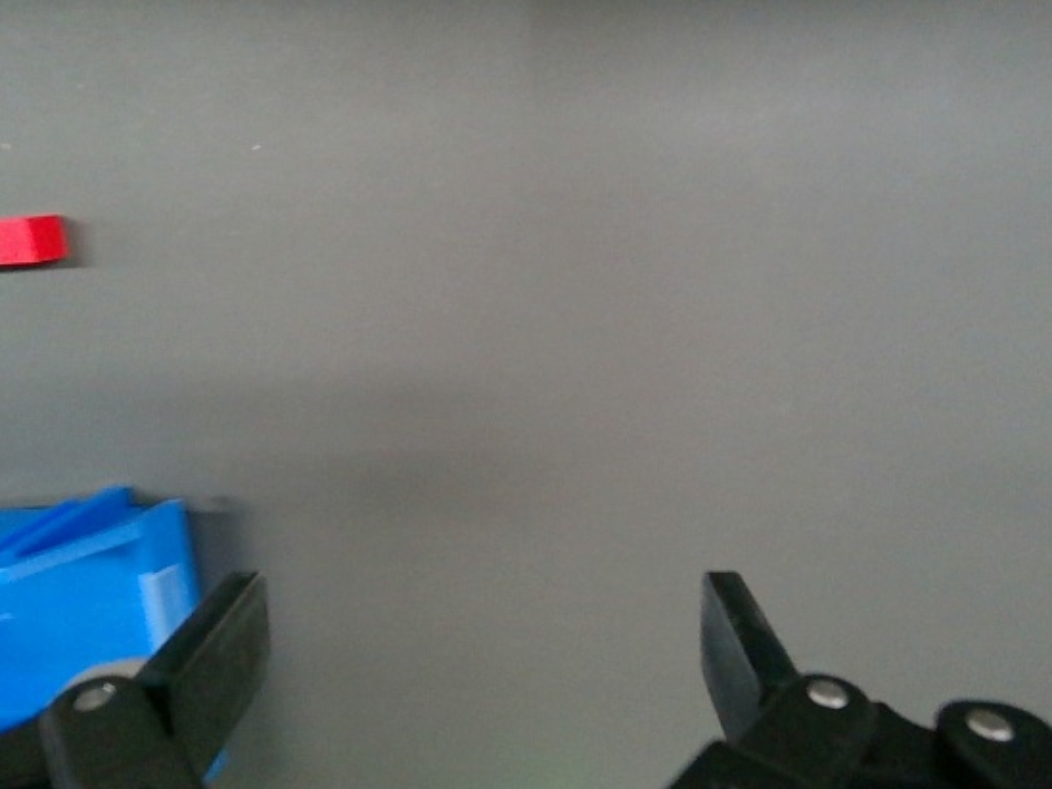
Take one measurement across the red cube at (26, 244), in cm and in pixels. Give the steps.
Actual span ≈ 3.5 cm
Opposite edges: (24, 218), (28, 264)
Span in the image = √((28 - 24)² + (264 - 218)²) = 46 px
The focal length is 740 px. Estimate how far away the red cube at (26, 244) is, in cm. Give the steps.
Depth = focal length · actual span / span in the image = 740 · 3.5 / 46 = 56.3 cm
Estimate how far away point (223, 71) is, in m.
0.56
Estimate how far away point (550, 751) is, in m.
0.66
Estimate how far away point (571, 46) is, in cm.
53.1
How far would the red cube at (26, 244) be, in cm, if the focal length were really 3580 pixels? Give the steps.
Depth = focal length · actual span / span in the image = 3580 · 3.5 / 46 = 272.4 cm
